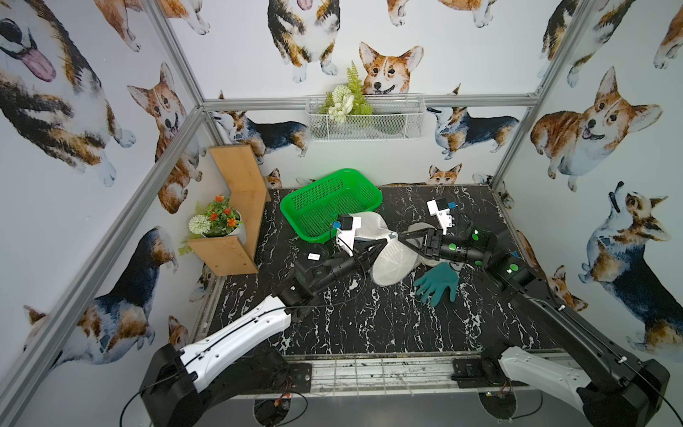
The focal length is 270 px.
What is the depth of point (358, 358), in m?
0.80
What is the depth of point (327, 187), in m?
1.17
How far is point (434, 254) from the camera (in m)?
0.57
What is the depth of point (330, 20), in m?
0.77
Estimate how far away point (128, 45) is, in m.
0.66
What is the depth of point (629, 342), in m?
0.67
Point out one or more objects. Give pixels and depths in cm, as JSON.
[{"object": "green plastic basket", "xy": [311, 209], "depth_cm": 115.3}, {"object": "green rubber glove", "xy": [442, 275], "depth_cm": 94.5}, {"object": "potted flower plant", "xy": [219, 219], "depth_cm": 83.9}, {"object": "white flower fern bouquet", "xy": [343, 102], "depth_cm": 80.9}, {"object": "wooden shelf", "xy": [225, 256], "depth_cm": 85.3}]
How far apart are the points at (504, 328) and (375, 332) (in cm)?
40.8
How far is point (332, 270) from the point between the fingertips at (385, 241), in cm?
15.5
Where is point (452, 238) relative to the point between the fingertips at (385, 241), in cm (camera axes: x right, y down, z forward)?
14.4, -1.4, -6.2
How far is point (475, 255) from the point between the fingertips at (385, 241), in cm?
20.5
